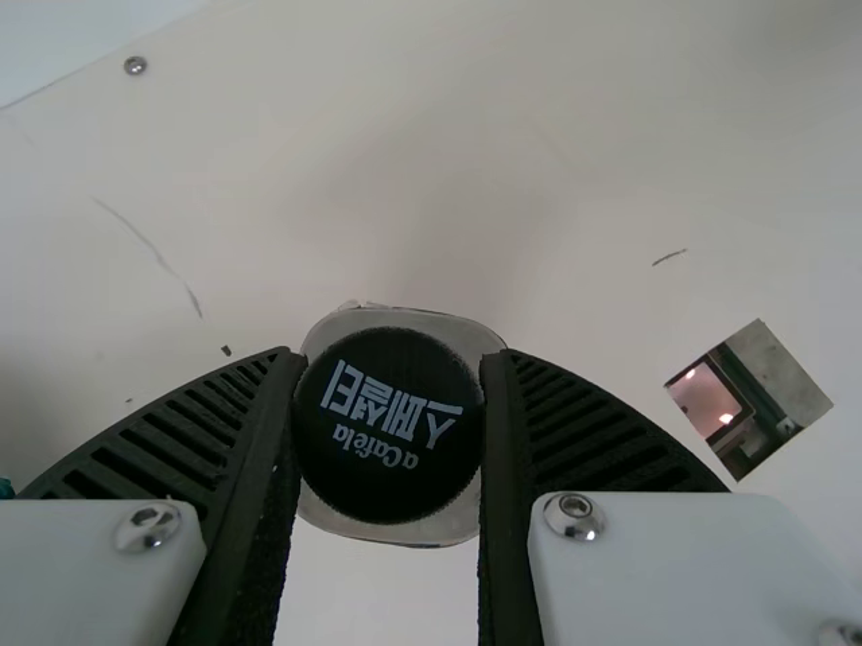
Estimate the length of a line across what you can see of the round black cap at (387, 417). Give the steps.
Actual size ~ 3.8 cm
Edge pixels: (387, 329), (387, 522)
Size in the image = 522 - 329 = 193 px
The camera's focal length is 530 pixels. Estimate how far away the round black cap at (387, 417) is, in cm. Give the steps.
Distance = focal length * actual size / size in the image = 530 * 3.8 / 193 = 10.4 cm
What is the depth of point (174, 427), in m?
0.092
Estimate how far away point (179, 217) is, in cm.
31.4
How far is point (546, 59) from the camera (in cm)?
34.3
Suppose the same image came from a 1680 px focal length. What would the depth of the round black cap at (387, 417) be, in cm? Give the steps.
Distance = focal length * actual size / size in the image = 1680 * 3.8 / 193 = 33.1 cm
